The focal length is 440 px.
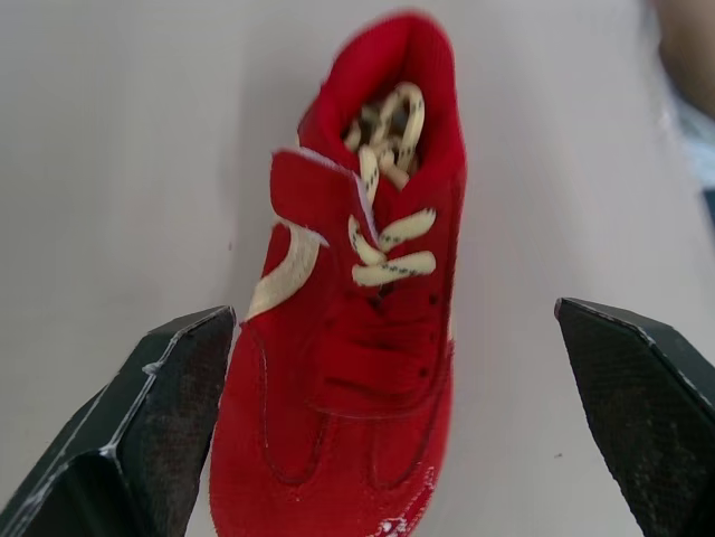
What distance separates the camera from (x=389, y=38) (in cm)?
14.3

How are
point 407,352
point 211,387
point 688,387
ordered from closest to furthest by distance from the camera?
point 688,387 < point 211,387 < point 407,352

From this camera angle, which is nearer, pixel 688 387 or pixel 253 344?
pixel 688 387

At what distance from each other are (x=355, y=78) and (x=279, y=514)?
5.04 inches

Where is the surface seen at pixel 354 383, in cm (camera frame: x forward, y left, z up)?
(11.6, 0.1, -2.9)

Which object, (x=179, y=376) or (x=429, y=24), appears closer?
(x=179, y=376)

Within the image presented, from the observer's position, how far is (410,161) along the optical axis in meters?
0.14

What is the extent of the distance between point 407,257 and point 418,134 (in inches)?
1.61

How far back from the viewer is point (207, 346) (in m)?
0.08

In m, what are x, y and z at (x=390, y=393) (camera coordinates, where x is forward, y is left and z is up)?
(0.117, -0.008, -0.032)

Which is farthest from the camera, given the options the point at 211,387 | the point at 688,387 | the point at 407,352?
the point at 407,352

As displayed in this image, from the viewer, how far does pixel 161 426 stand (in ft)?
0.22

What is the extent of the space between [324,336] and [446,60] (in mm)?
99

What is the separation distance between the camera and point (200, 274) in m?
0.14

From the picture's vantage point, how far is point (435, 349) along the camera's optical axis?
120 mm

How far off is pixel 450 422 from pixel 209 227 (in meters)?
0.10

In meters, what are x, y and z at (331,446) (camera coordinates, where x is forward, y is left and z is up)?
(0.118, 0.008, -0.047)

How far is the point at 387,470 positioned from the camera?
11.9 cm

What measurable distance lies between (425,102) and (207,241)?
0.279ft

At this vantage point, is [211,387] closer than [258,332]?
Yes

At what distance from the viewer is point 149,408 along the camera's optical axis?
6.3 centimetres

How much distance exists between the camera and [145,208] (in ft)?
0.48
